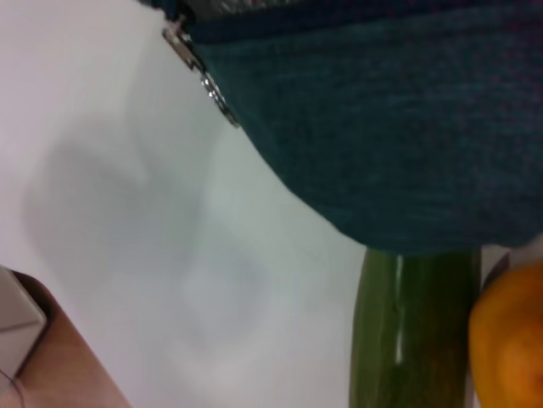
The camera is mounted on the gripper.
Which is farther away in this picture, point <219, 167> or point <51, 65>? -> That would be point <51, 65>.
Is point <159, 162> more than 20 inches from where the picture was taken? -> No.
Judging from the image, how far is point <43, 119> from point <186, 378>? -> Roughly 8.1 inches in a straight line.
